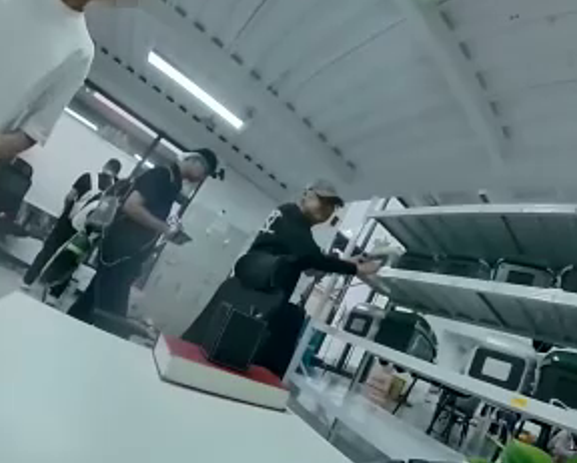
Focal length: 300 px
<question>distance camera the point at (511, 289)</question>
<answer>approximately 1.02 m</answer>
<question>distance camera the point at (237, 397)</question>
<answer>approximately 0.59 m</answer>
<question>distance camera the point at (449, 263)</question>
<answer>approximately 1.52 m</answer>
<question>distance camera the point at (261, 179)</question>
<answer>approximately 5.71 m</answer>
